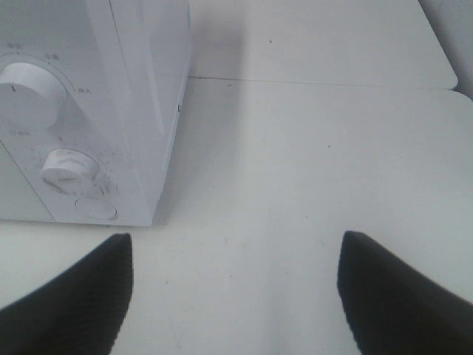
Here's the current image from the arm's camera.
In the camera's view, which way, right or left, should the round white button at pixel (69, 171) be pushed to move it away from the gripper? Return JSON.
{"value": "left"}
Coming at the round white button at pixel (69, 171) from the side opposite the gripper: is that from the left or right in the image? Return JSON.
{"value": "left"}
